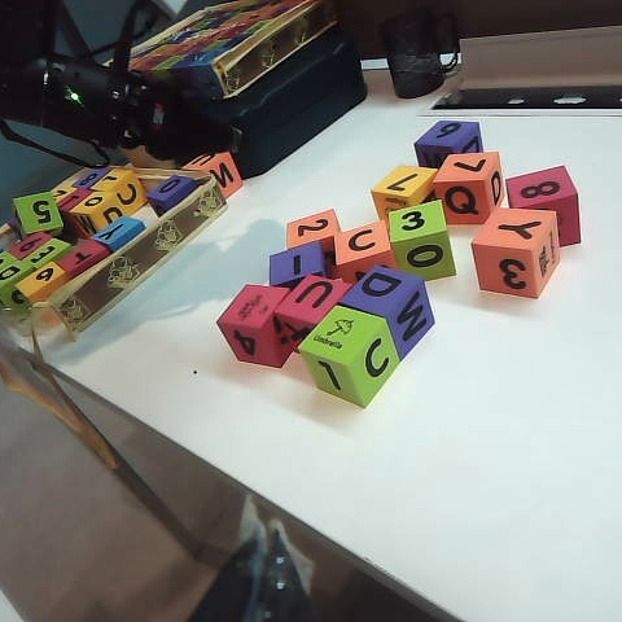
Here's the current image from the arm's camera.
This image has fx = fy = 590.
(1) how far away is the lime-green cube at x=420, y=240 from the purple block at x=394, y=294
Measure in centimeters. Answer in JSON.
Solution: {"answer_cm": 7.7}
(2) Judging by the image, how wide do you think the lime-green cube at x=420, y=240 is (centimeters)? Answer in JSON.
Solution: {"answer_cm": 4.9}
